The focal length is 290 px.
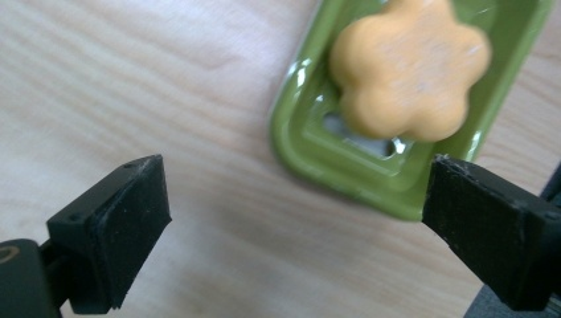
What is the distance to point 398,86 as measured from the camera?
0.375 feet

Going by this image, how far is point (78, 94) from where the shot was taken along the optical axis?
0.142 meters

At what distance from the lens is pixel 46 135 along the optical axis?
14.3cm

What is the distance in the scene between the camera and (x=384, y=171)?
0.511 feet

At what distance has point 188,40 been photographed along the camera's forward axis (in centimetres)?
14.5

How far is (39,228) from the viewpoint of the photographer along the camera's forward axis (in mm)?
147

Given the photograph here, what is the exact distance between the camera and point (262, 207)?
15.8cm

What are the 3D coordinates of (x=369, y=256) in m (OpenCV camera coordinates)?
(0.053, 0.058, 0.170)

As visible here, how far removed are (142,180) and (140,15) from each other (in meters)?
0.105

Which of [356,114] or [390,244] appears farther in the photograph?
[390,244]

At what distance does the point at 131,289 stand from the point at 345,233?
0.403ft

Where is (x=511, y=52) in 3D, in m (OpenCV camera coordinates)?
(0.108, -0.050, 0.134)

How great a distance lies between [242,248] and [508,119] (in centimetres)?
17.6

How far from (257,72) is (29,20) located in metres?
0.110

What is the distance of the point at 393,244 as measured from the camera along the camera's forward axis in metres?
0.171

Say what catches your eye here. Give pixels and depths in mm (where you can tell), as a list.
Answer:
- green soap dish [311, 153]
- flower-shaped orange soap [410, 66]: 115 mm

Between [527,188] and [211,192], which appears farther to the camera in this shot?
[527,188]
